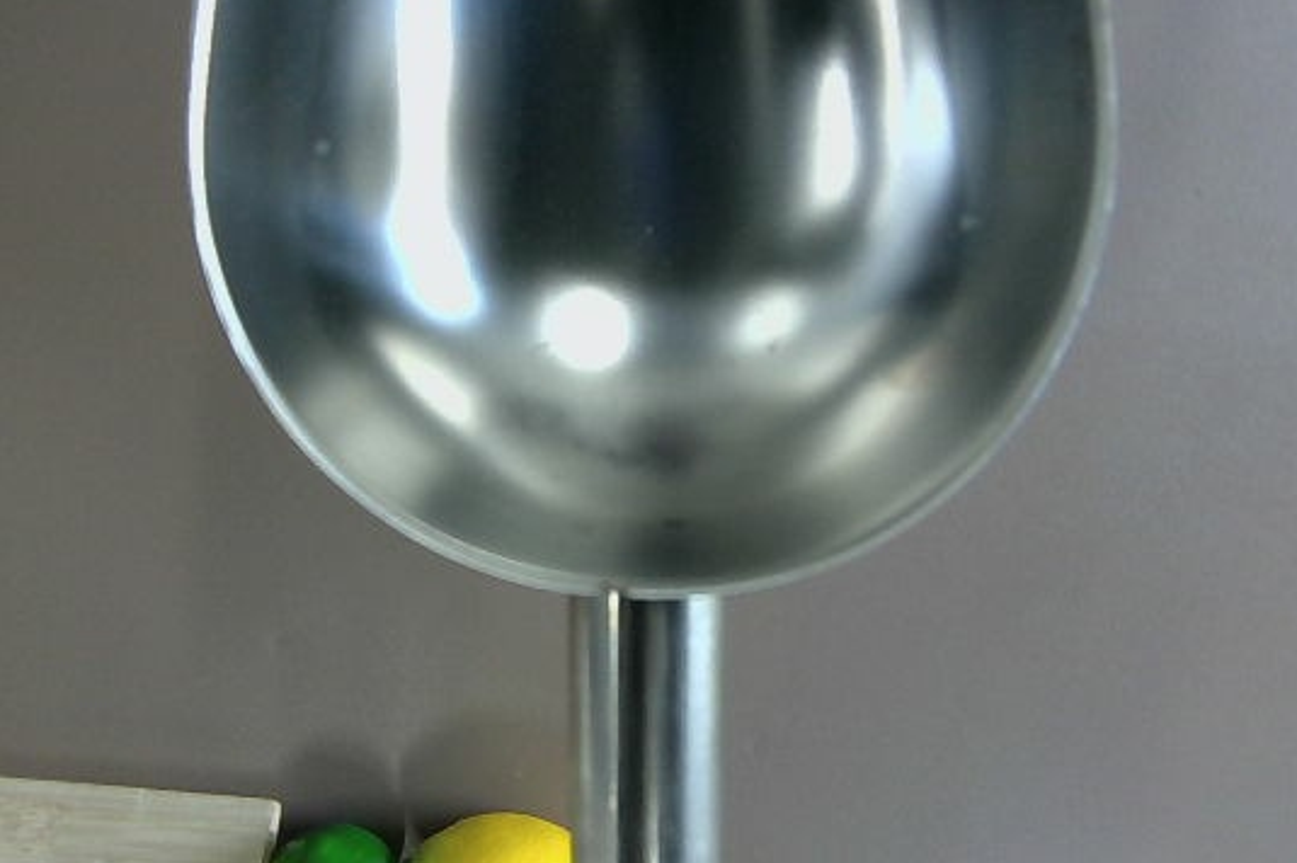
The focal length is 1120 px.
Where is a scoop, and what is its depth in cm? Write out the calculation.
Position in the image: (650, 166)
Edges: (265, 396), (1033, 396)
Size in the image = 1033 − 265 = 768 px
Real size ≈ 9.4 cm
Distance from the camera = focal length × real size ÷ size in the image = 1120 × 9.4 ÷ 768 = 13.7 cm
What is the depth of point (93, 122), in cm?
33.4
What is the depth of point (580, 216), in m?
0.132
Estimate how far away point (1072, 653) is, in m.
0.438
